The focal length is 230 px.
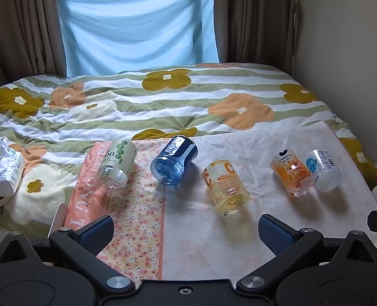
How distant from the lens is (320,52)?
43.09 inches

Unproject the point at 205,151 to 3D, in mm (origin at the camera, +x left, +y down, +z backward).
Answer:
(-37, -3, -504)

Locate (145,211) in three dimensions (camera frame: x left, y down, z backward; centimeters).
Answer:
(7.7, 10.5, -39.5)

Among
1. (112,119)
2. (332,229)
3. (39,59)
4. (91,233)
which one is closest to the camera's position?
(91,233)

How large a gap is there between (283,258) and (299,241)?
0.055 feet

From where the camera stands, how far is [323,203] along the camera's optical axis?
381 mm

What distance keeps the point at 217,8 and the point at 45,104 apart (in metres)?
1.216

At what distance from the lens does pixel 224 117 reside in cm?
92.8

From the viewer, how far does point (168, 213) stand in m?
0.390

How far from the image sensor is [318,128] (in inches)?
21.99

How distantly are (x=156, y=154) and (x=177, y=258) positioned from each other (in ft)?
0.812

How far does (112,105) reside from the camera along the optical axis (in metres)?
1.023

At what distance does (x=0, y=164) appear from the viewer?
0.589m

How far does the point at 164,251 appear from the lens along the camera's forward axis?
336mm

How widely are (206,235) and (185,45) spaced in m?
1.503

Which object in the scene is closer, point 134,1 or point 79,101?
point 79,101

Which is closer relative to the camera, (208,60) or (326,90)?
(326,90)
